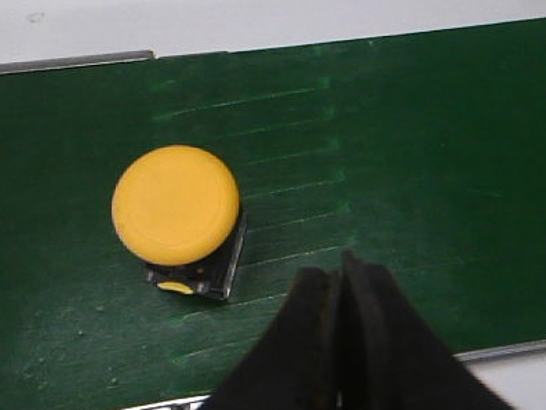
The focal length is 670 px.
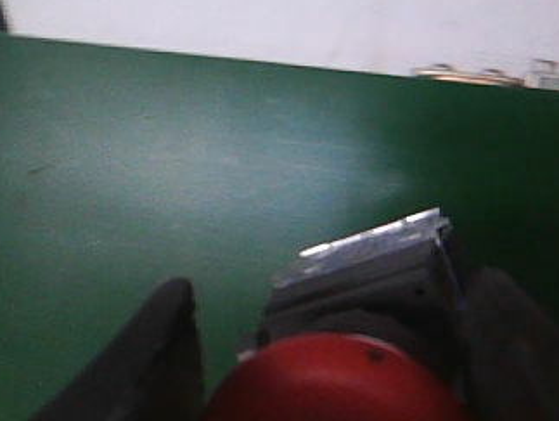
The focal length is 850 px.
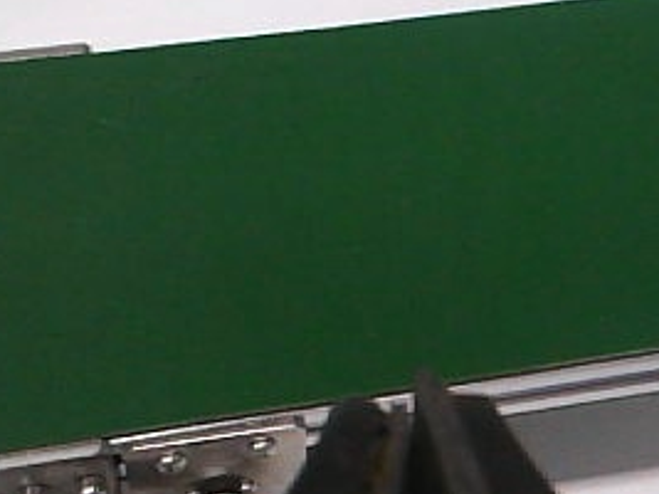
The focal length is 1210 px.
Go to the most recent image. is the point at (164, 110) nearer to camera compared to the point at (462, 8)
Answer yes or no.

yes

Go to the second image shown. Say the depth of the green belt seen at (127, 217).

about 268 millimetres

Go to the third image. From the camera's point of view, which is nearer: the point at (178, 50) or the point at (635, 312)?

the point at (635, 312)

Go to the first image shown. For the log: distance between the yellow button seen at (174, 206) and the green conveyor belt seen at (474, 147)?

about 138 millimetres

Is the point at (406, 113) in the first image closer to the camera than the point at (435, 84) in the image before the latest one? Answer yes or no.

no

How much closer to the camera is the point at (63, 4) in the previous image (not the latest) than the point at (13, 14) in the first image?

59 millimetres

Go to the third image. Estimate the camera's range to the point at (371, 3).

about 534 millimetres

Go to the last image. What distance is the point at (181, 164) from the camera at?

about 386 millimetres

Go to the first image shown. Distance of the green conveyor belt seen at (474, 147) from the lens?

about 295 millimetres

